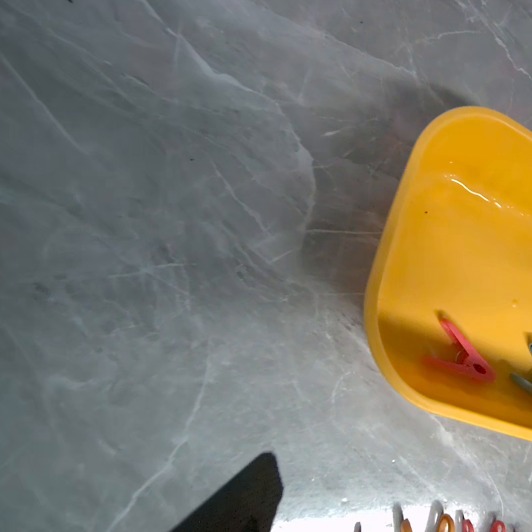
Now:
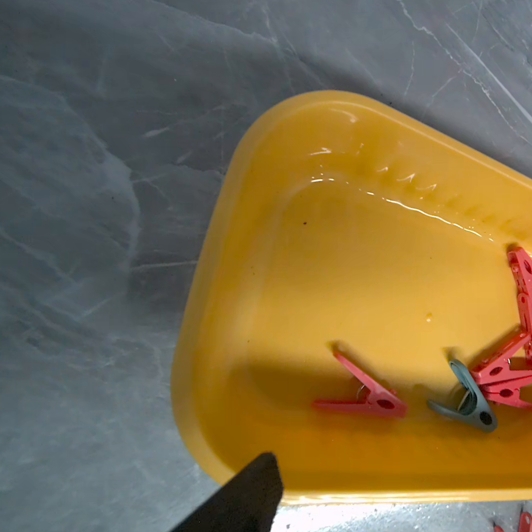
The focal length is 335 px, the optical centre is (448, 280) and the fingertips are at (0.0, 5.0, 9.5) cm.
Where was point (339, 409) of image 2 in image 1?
[443, 365]
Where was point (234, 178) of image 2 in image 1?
[413, 165]
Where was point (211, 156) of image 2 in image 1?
[365, 153]
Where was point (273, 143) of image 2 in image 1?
[436, 142]
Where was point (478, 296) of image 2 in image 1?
out of view
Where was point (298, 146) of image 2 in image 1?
[446, 147]
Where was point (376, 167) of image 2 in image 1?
[486, 173]
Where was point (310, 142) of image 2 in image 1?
[448, 146]
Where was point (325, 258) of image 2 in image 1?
[438, 241]
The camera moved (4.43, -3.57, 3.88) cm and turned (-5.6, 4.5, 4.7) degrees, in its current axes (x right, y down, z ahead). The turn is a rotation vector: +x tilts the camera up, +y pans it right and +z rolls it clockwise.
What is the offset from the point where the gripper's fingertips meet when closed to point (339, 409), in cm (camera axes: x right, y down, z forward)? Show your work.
In image 1: (443, 365)
Lens distortion: small
Corrected for the turn = (443, 365) rotated by (5.6, -4.5, -4.7) degrees = (423, 332)
Disparity in x = 423 - 339 = 84 px
Pixels from centre = 423 - 448 = -25 px
Depth = (focal length * move right - pixels from centre * move ahead) / disparity = (335 * 4.43 - (-25) * 3.88) / 84 = (1484.05 - (-97)) / 84 = 1581.05 / 84 = 18.8 cm
Right of the camera ≈ -6.1 cm
Down from the camera ≈ 6.8 cm
Offset = (right, down, depth) - fingertips = (-6.1, 6.8, 18.8) - (0.0, 5.0, 9.5) = (-6.1, 1.8, 9.3) cm
Would the fingertips close on that exact spot? no
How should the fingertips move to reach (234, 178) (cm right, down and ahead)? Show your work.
In image 1: (413, 165)
Lens distortion: small
Corrected for the turn = (413, 165) rotated by (5.6, -4.5, -4.7) degrees = (373, 130)
Disparity in x = 373 - 234 = 139 px
Pixels from centre = 373 - 448 = -75 px
Depth = (focal length * move right - pixels from centre * move ahead) / disparity = (335 * 4.43 - (-75) * 3.88) / 139 = (1484.05 - (-291)) / 139 = 1775.05 / 139 = 12.8 cm
Right of the camera ≈ -8.2 cm
Down from the camera ≈ -3.6 cm
Offset = (right, down, depth) - fingertips = (-8.2, -3.6, 12.8) - (0.0, 5.0, 9.5) = (-8.2, -8.6, 3.3) cm
Would the fingertips close on that exact spot? no
